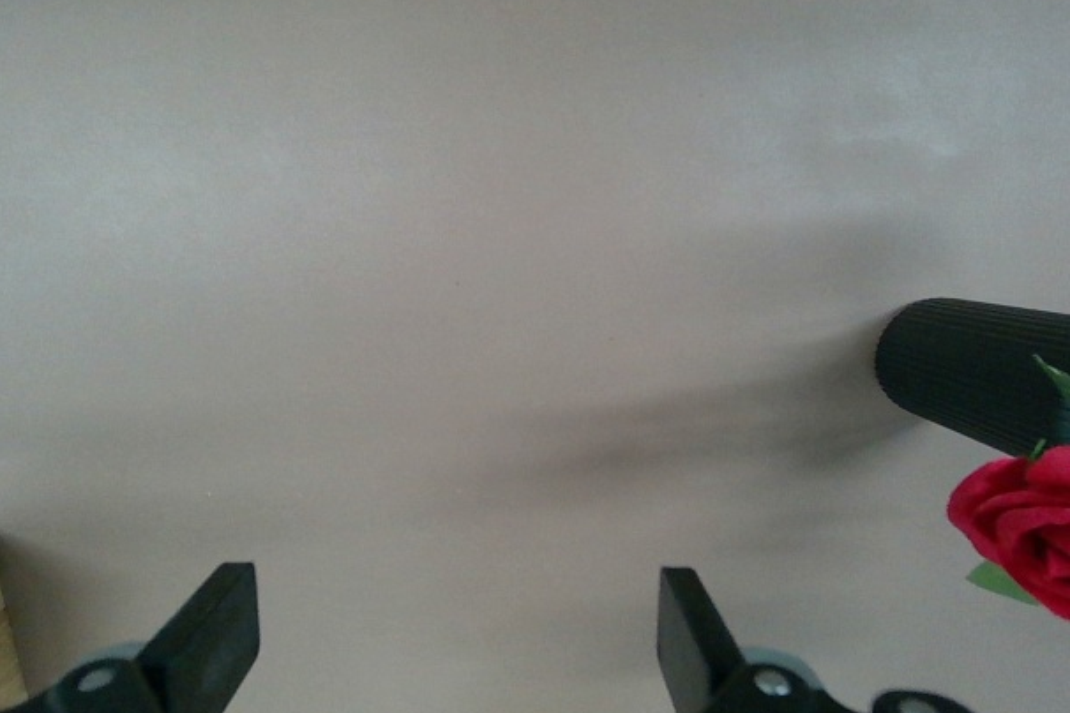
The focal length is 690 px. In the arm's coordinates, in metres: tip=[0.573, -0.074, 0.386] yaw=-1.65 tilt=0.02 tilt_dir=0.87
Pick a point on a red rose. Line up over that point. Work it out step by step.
Red rose: pixel (1021, 509)
Where the gripper would land: (499, 355)
Gap right in the image: about 0.176 m
Gap up in the image: about -0.005 m
Image right, in the arm's axes = (cos(yaw), sin(yaw)) = (cos(-1.65), sin(-1.65)) = (-0.079, -0.997)
Image up, in the arm's axes = (-sin(yaw), cos(yaw)) = (0.997, -0.079)
Move = gap right * image right + gap up * image up = 0.176 * (-0.079, -0.997) + (-0.005) * (0.997, -0.079) = (-0.019, -0.175) m
New position = tip + move = (0.573, -0.074) + (-0.019, -0.175) = (0.554, -0.249) m
Length of the move = sqrt((-0.019)^2 + (-0.175)^2) = 0.176 m
Lined up before the move (within 0.02 m)? 0.176 >= 0.02, so no
